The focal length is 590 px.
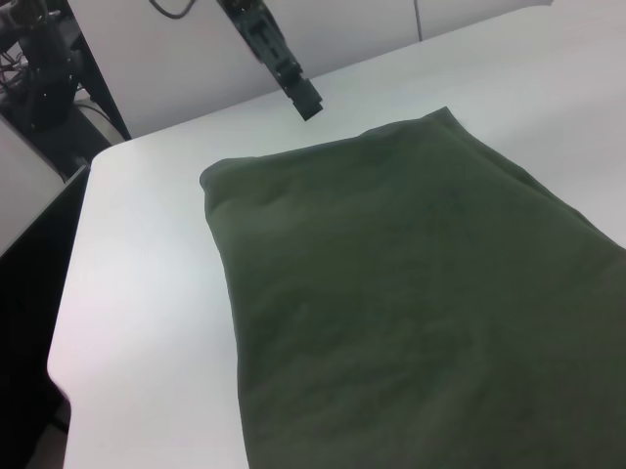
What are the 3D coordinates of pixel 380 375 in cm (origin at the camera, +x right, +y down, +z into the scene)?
(3.3, 7.4, 31.4)

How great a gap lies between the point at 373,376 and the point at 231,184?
0.884ft

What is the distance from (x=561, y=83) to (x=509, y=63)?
87 millimetres

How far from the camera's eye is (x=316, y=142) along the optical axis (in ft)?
1.948

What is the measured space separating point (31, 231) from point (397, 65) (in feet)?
1.467

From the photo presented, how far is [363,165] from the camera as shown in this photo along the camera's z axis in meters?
0.497

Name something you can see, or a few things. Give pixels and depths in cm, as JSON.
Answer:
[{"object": "folded shirt", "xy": [411, 293], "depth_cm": 36.2}]

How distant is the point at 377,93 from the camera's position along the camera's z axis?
658 millimetres

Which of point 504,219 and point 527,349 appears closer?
point 527,349

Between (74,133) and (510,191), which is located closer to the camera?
(510,191)

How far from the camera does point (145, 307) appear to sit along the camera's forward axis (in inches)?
17.23

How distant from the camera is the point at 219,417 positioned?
332 mm

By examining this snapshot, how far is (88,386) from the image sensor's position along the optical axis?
15.11 inches

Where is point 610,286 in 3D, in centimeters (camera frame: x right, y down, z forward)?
(16.0, 2.8, 32.9)

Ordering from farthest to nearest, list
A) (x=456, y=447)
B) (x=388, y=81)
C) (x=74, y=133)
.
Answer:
1. (x=74, y=133)
2. (x=388, y=81)
3. (x=456, y=447)

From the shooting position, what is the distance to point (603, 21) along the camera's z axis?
66.1 cm

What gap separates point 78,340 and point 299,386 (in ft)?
0.628

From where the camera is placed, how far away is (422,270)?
1.237 ft
